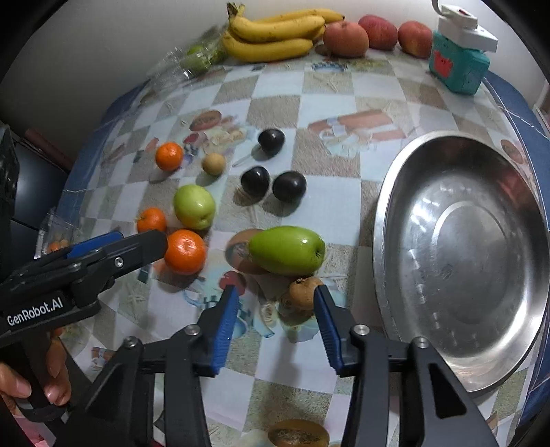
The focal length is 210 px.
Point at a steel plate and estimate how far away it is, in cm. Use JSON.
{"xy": [438, 284], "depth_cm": 13.2}
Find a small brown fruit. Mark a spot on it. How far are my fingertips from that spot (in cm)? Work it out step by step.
Where the fingertips would meet: at (275, 294), depth ~ 12.9 cm
Small brown fruit: at (300, 291), depth ~ 14.0 cm
Forward = object depth - fingertip depth = 14.0 - 12.9 = 1.1 cm
Right of the fingertips ~ 1.7 cm
Down from the fingertips ~ 0.1 cm
Total distance = sqrt(forward**2 + right**2 + down**2) = sqrt(1.1**2 + 1.7**2 + 0.1**2) = 2.0 cm
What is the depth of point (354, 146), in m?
0.184
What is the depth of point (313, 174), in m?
0.187
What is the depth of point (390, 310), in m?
0.112
